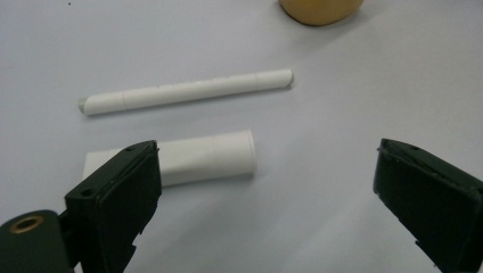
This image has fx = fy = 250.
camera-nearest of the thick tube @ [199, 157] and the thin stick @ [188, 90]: The thick tube.
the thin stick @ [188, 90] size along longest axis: 0.145 m.
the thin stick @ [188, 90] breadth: 0.012 m.
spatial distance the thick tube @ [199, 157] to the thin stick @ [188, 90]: 0.060 m.
